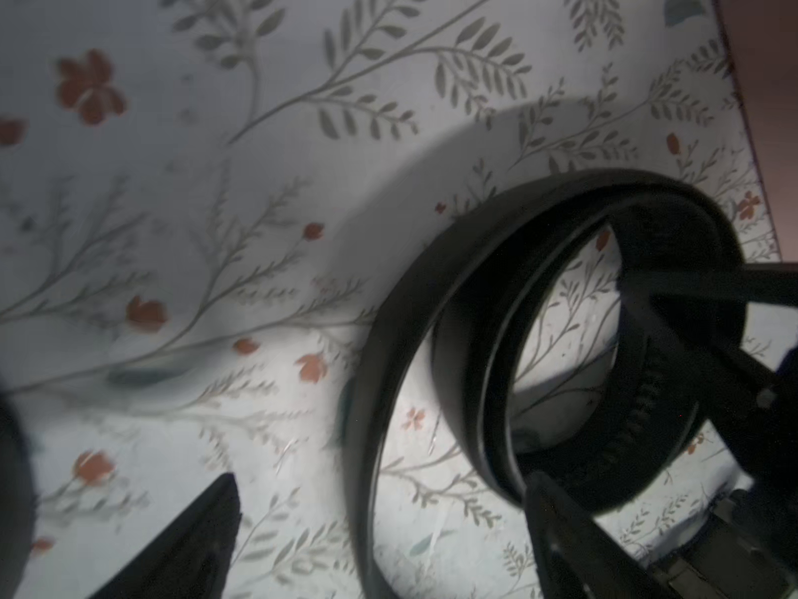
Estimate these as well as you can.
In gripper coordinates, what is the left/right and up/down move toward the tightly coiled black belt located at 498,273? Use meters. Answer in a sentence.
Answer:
It's 0.038 m to the right and 0.046 m up in the gripper's frame.
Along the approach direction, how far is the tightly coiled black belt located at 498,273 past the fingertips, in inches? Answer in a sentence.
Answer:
Depth-wise, along the approach, the tightly coiled black belt located at 498,273 lies in front of the fingers by 1.5 in.
